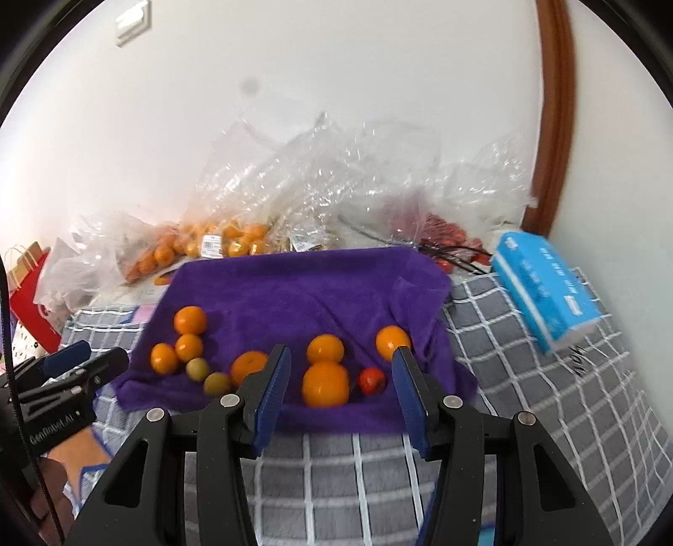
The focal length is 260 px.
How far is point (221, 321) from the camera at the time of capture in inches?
11.48

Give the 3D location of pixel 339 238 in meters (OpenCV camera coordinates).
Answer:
(-0.003, -0.066, 0.353)

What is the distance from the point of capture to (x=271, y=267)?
0.34m

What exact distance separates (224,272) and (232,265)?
16 mm

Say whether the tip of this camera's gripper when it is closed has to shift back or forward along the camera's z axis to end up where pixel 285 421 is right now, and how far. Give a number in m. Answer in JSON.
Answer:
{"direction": "forward", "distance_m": 0.057}

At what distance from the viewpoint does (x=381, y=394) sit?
214 millimetres

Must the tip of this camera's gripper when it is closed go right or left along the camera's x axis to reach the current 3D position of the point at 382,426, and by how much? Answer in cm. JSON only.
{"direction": "right", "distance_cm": 3.2}

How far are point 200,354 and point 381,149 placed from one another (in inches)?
11.01

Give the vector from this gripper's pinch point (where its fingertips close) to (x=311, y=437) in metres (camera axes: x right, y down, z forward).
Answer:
(-0.027, 0.093, 0.065)

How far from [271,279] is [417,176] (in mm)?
224

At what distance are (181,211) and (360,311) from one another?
16.34 inches

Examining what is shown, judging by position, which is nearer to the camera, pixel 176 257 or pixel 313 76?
pixel 313 76

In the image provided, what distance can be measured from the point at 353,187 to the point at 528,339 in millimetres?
275

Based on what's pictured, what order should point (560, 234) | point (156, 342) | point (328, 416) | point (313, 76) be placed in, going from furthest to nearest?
1. point (560, 234)
2. point (313, 76)
3. point (156, 342)
4. point (328, 416)

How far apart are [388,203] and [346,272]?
0.10 meters

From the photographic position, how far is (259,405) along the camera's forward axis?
73 mm

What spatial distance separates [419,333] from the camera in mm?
230

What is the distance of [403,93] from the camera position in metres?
0.33

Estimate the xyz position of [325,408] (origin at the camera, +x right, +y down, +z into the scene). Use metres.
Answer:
(-0.012, 0.093, 0.182)

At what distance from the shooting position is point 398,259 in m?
0.32

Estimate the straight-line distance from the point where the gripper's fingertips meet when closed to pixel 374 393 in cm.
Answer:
10.4

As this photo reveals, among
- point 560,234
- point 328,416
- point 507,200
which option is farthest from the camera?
point 560,234

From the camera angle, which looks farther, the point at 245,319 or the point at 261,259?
the point at 261,259

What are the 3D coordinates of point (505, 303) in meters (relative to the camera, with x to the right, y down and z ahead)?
(0.199, 0.020, 0.268)

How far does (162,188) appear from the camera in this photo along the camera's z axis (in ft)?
1.32

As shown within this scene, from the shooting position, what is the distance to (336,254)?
0.33 meters

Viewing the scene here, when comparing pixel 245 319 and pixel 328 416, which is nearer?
pixel 328 416
